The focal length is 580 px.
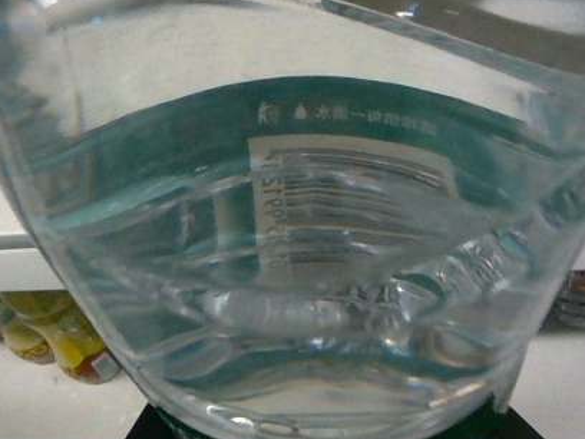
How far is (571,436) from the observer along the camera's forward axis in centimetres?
47.0

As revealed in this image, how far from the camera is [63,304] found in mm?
477

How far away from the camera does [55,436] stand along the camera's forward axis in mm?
525

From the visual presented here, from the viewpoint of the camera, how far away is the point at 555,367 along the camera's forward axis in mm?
509

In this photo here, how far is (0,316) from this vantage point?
0.512 m

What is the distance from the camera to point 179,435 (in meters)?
0.068

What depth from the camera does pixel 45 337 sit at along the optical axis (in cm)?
54.4

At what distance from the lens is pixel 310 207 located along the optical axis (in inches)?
4.23
